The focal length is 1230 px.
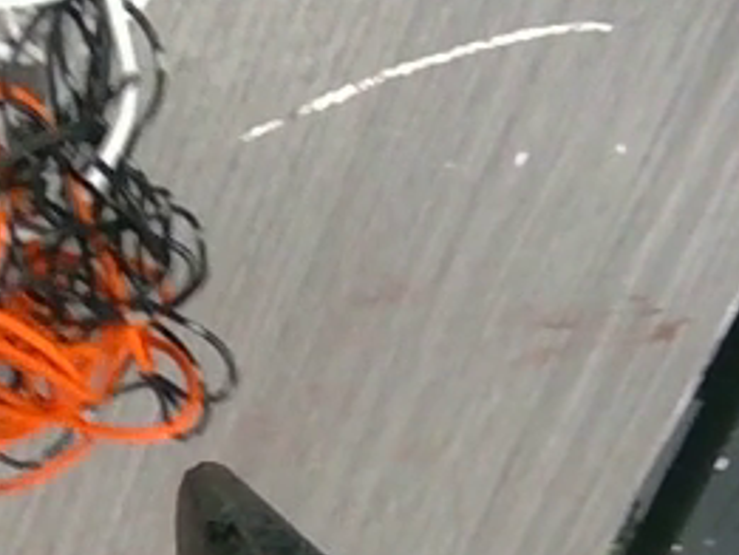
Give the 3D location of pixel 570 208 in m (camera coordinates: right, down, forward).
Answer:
(0.040, -0.014, 0.279)

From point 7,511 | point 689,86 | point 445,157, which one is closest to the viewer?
point 7,511

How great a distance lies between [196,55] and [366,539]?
116 millimetres

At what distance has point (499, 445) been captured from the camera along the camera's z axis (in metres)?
0.289

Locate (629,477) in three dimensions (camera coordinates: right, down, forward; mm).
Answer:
(58, 47, 307)

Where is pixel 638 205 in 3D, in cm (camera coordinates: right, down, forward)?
(5.5, -1.5, 28.6)

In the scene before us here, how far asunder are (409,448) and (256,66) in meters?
0.092

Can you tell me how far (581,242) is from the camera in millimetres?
282

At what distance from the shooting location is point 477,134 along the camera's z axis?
0.264 m

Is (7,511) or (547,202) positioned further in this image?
(547,202)

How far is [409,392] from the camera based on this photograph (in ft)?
0.900

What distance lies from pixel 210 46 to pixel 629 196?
0.101 metres

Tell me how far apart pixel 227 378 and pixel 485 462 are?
0.067m

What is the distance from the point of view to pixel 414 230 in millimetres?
264

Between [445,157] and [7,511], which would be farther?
[445,157]

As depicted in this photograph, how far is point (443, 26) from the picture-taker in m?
0.254

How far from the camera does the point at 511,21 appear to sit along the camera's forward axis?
10.23 inches

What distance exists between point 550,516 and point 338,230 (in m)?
0.092

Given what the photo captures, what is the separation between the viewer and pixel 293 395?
0.860 feet

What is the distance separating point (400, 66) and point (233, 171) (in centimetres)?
3.9

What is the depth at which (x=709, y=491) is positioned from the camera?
31.8cm

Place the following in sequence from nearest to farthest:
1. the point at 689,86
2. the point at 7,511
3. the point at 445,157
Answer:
the point at 7,511 < the point at 445,157 < the point at 689,86

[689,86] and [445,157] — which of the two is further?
[689,86]
